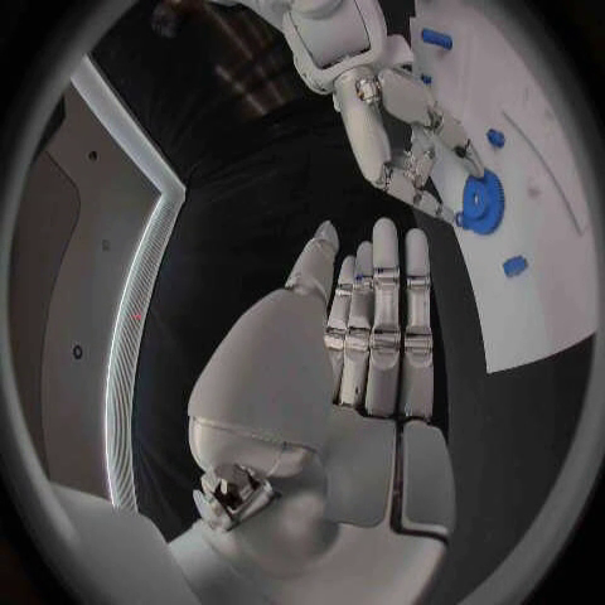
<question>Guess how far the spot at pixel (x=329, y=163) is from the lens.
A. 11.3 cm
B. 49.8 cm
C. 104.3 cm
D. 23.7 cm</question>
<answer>C.</answer>
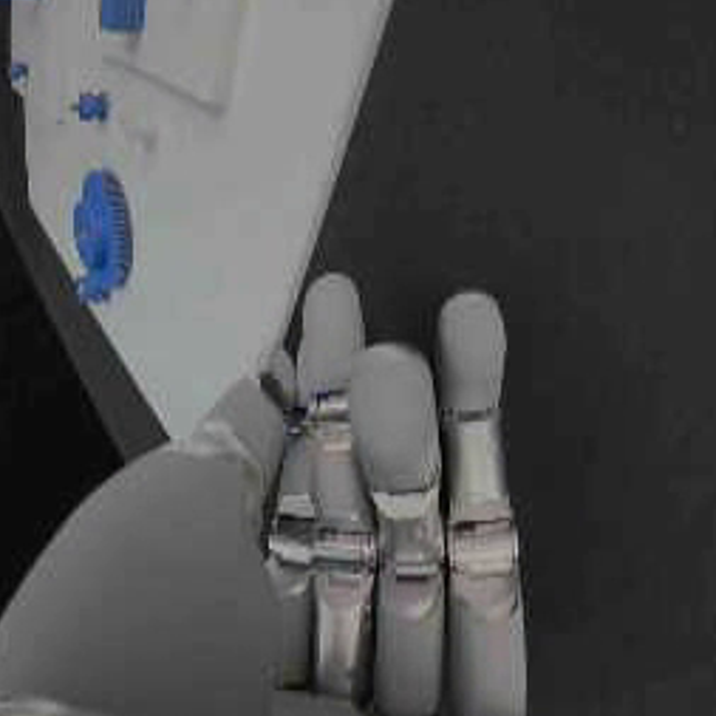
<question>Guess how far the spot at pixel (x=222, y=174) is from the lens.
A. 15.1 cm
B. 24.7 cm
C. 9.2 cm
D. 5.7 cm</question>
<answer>A.</answer>
